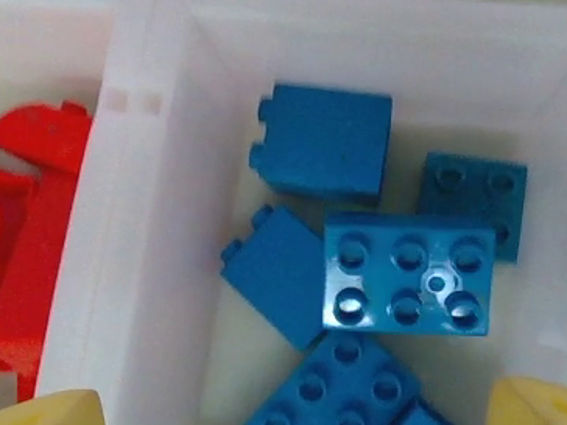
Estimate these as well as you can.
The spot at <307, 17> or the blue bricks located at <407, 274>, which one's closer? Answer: The spot at <307, 17>.
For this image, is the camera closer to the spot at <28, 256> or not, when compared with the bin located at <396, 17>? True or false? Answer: False.
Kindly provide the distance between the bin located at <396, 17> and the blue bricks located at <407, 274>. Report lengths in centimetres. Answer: 7.2 centimetres.
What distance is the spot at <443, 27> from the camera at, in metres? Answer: 0.146 metres.
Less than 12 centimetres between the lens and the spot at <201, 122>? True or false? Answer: False.
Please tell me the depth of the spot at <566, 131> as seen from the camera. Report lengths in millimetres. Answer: 156 millimetres.
